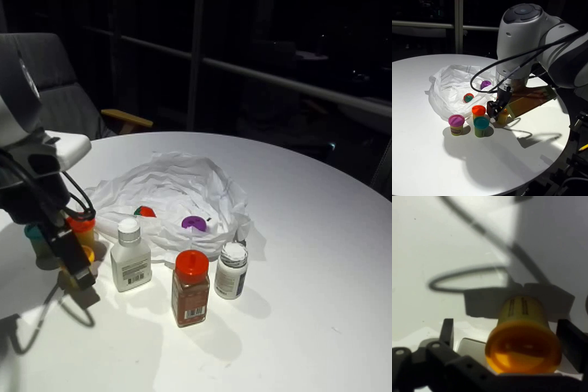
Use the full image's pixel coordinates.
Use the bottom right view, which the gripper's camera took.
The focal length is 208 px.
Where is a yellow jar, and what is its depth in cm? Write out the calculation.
Pixel: (523, 335)
Edges: (489, 334), (555, 334)
Apparent span = 555 - 489 = 66 px
Physical span ~ 4.4 cm
Depth = focal length * physical span / apparent span = 208 * 4.4 / 66 = 13.9 cm
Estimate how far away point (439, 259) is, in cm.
18.2
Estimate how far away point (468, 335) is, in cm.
21.8
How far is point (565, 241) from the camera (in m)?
0.151
